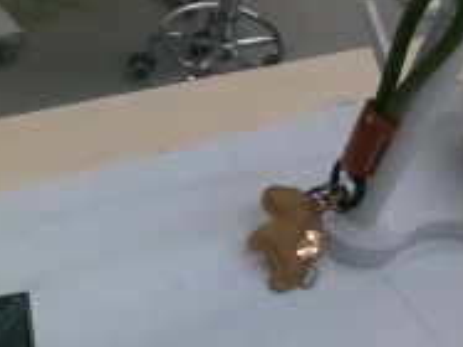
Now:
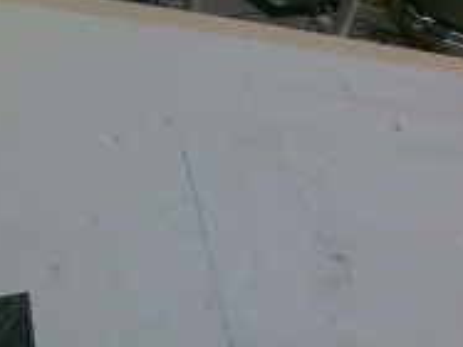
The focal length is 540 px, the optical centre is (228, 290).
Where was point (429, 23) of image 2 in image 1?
out of view
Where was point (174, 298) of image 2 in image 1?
out of view
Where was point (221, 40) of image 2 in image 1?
out of view
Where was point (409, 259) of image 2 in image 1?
out of view
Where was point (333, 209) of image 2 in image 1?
out of view
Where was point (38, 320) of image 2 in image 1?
out of view
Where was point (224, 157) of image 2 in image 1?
out of view
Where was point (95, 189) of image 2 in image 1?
out of view
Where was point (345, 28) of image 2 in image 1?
out of view
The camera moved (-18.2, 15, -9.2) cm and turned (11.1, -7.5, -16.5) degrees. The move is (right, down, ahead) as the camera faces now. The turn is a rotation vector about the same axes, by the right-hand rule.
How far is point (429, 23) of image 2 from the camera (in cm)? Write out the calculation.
In image 1: out of view, so can't triangulate
Estimated depth ≈ 116.9 cm
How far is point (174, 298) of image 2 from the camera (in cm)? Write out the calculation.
In image 1: out of view, so can't triangulate
Estimated depth ≈ 20.6 cm
